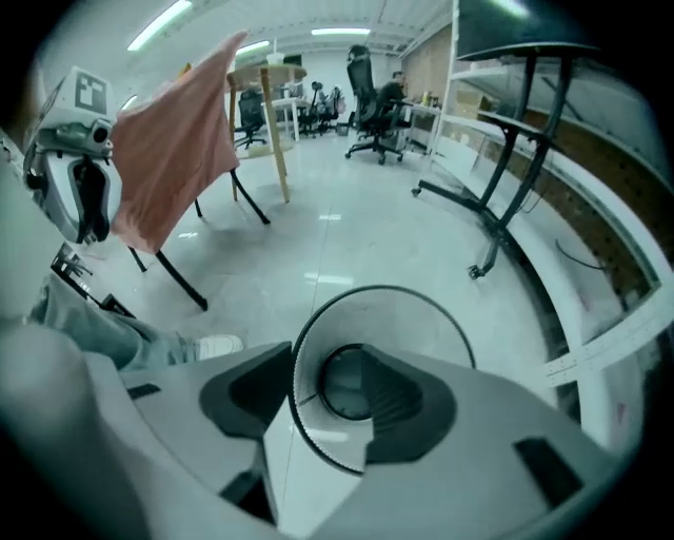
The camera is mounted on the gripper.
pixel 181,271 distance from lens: 59.5 cm
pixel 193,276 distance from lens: 58.0 cm
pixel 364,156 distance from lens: 164.7 cm
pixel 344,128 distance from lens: 278.3 cm
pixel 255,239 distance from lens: 71.1 cm
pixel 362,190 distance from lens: 102.0 cm
